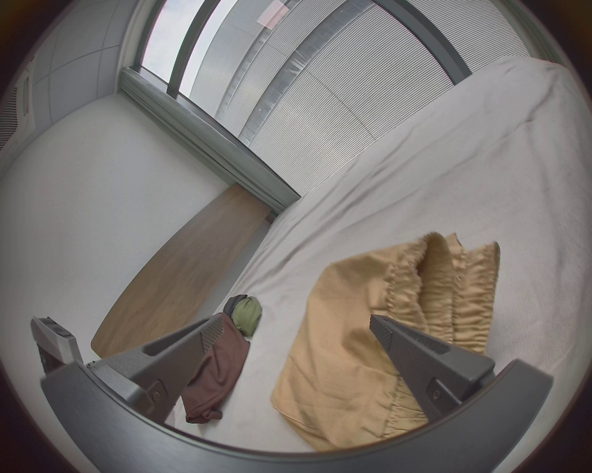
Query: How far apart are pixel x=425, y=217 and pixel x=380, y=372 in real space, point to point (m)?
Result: ~0.220 m.
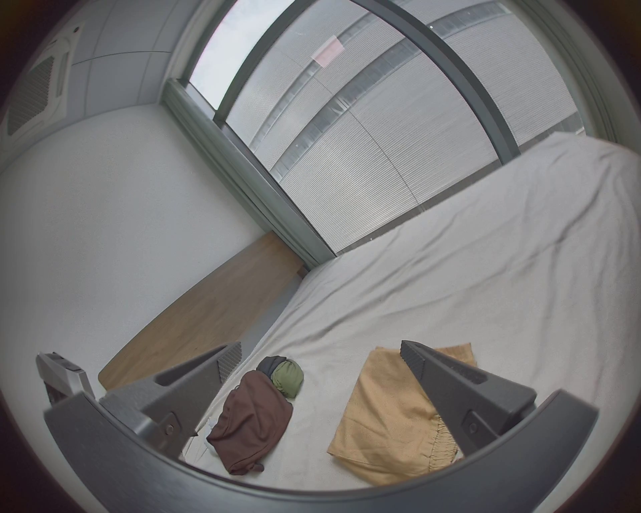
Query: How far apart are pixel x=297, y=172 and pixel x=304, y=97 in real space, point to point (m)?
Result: ~0.539 m.
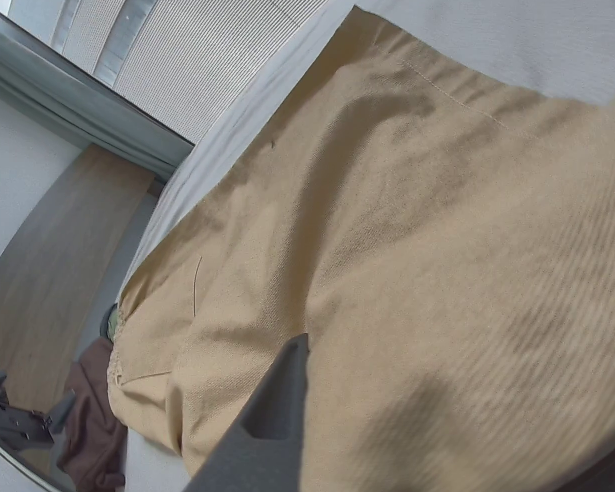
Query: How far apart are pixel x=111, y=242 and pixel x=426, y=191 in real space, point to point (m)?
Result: ~1.202 m.
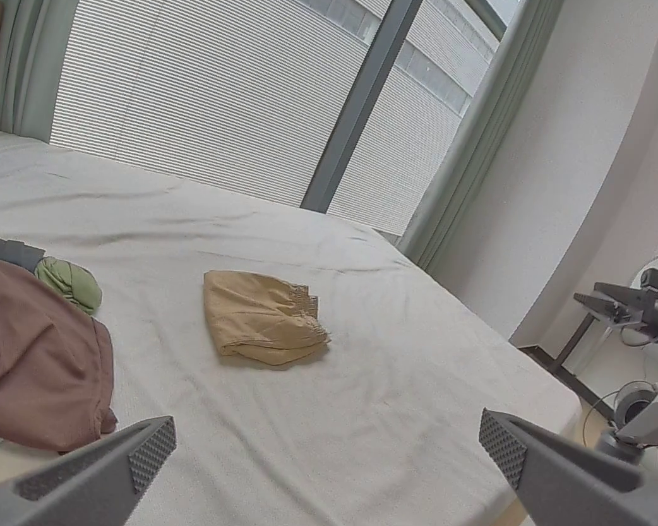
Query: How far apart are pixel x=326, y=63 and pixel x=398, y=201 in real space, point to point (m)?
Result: ~0.961 m.
